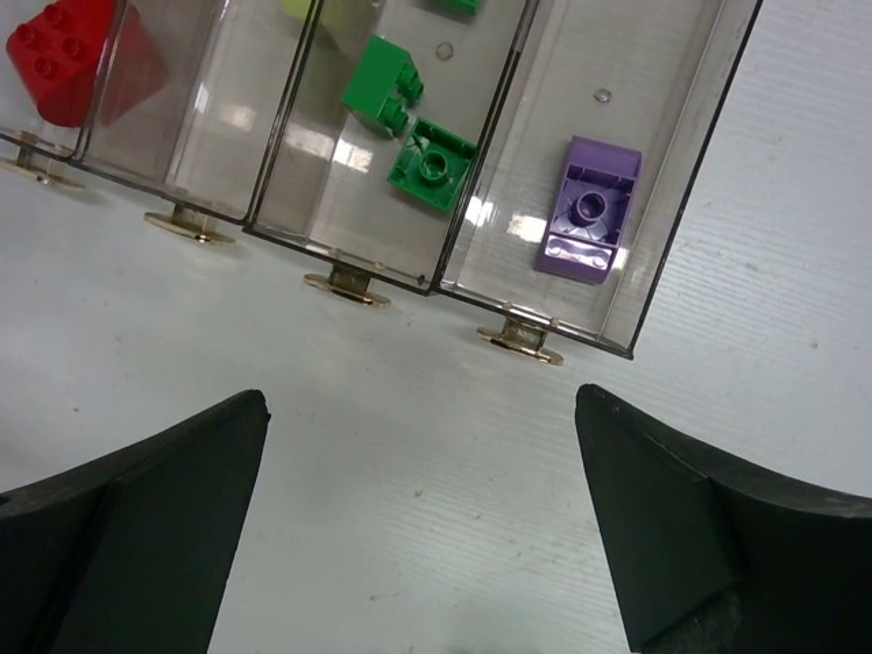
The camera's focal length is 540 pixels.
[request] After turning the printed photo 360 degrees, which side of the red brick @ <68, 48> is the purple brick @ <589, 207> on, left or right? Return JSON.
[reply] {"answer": "right"}
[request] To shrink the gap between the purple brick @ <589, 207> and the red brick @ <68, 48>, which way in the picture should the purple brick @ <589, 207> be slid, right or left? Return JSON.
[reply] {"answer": "left"}
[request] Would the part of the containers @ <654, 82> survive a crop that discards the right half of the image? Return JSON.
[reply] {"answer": "no"}
